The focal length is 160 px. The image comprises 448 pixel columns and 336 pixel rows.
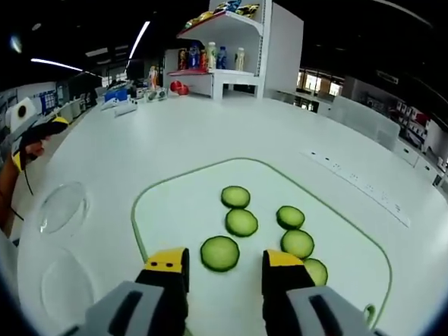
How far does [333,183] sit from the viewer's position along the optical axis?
0.219 metres

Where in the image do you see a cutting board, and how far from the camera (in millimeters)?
[180,210], 159 millimeters

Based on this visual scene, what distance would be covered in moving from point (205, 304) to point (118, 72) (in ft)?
23.571

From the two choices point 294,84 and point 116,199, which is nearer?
point 116,199

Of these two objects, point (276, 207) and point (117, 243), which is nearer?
point (117, 243)

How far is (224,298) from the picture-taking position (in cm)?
8.8

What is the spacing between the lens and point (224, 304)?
0.084m

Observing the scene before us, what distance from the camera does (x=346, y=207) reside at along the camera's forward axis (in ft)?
0.567

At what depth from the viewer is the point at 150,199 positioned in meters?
0.169

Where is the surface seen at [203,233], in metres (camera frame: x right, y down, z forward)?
(-0.019, 0.060, 0.138)

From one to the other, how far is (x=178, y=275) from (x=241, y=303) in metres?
0.056

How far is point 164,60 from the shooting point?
17.404ft

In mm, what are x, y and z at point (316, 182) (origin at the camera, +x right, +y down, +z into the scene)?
(144, 22, 221)

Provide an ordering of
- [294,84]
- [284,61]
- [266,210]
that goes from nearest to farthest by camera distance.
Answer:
[266,210] < [284,61] < [294,84]

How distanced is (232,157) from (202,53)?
0.997 metres

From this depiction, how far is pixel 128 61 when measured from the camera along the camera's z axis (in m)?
4.425

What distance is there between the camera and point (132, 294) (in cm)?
4.6

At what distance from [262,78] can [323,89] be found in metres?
5.895
